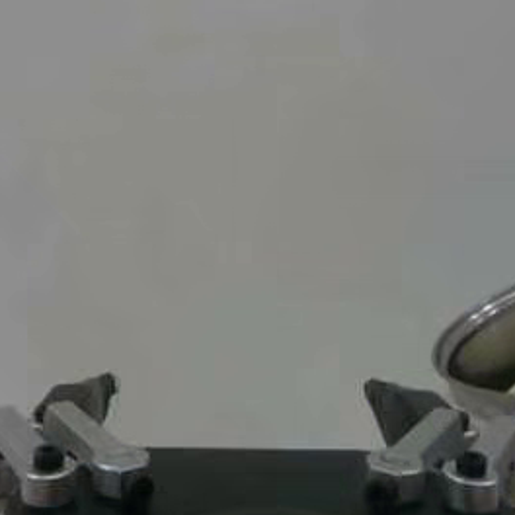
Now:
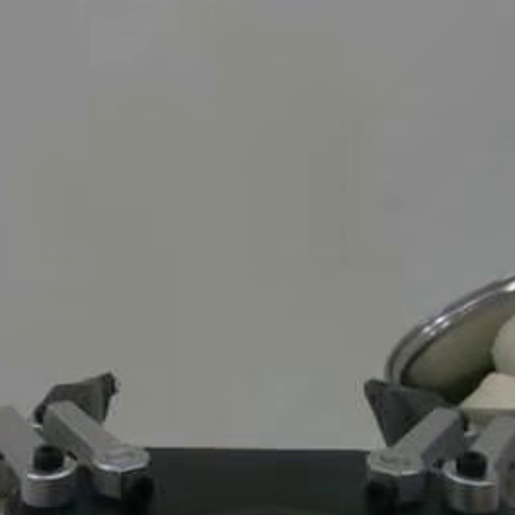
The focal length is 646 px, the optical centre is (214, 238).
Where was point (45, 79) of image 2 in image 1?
[98, 67]
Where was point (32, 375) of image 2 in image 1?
[84, 354]
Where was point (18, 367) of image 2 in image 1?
[71, 346]
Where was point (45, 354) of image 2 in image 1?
[97, 334]
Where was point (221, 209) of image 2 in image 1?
[269, 196]
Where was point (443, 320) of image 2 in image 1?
[491, 308]
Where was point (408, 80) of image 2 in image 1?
[458, 68]
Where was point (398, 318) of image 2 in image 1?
[444, 306]
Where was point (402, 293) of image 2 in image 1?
[448, 281]
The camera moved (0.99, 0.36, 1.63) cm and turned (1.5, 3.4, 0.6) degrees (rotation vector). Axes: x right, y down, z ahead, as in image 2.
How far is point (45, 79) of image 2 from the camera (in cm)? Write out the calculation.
Same point in image 1: (98, 67)
Lens distortion: small
Corrected for the turn = (98, 67) rotated by (-1.5, -3.4, -0.6) degrees = (57, 84)
Parallax in x = 57 - 45 = 12 px
Pixels from centre = 57 - 214 = -157 px
Depth = (focal length * move right - pixels from centre * move ahead) / parallax = (646 * 0.99 - (-157) * 1.63) / 12 = (639.54 - (-255.91)) / 12 = 895.45 / 12 = 74.6 cm
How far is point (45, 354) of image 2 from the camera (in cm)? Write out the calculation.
Same point in image 1: (97, 334)
Lens distortion: small
Corrected for the turn = (97, 334) rotated by (-1.5, -3.4, -0.6) degrees = (57, 354)
Parallax in x = 57 - 45 = 12 px
Pixels from centre = 57 - 214 = -157 px
Depth = (focal length * move right - pixels from centre * move ahead) / parallax = (646 * 0.99 - (-157) * 1.63) / 12 = (639.54 - (-255.91)) / 12 = 895.45 / 12 = 74.6 cm
